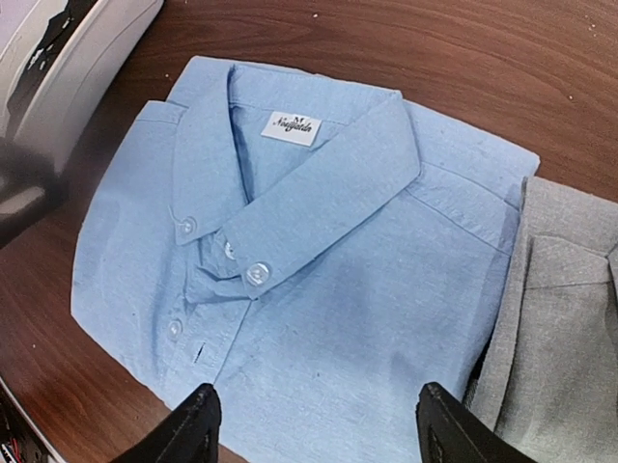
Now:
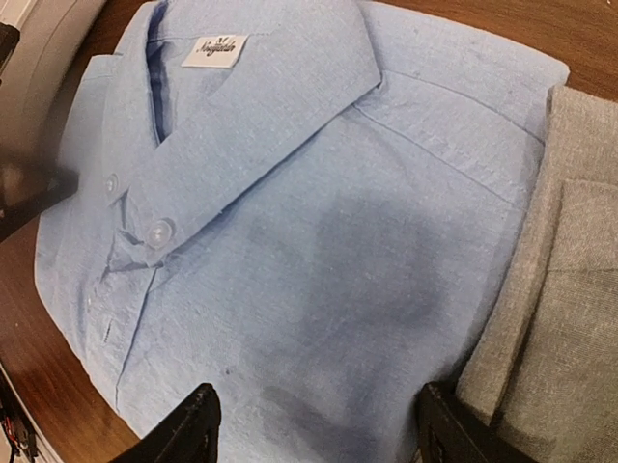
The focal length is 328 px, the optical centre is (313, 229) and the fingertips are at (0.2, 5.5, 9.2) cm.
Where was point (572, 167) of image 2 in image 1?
[537, 228]
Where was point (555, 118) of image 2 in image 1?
[528, 198]
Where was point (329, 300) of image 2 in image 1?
[392, 319]
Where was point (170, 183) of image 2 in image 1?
[264, 234]
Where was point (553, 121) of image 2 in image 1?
[527, 200]
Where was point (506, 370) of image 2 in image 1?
[512, 349]
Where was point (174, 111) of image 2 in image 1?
[254, 172]
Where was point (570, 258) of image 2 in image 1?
[538, 281]
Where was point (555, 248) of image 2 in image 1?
[529, 275]
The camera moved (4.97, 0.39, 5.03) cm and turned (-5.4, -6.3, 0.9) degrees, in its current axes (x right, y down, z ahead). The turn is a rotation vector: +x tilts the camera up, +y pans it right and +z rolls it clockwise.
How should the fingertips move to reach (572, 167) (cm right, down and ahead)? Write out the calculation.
Same point in image 1: (537, 228)
Lens distortion: too large to triangulate
Estimated depth ≈ 7.6 cm
Right of the camera ≈ 7.7 cm
Down from the camera ≈ -1.9 cm
Offset = (right, down, depth) − fingertips = (7.7, -1.9, 7.6) − (0.2, 5.5, 9.2) = (7.5, -7.4, -1.6) cm
Would the fingertips close on that exact spot? no
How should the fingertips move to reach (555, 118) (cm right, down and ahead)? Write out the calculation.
Same point in image 1: (528, 198)
Lens distortion: too large to triangulate
Estimated depth ≈ 8.0 cm
Right of the camera ≈ 7.7 cm
Down from the camera ≈ -3.5 cm
Offset = (right, down, depth) − fingertips = (7.7, -3.5, 8.0) − (0.2, 5.5, 9.2) = (7.5, -9.0, -1.2) cm
Would the fingertips close on that exact spot? no
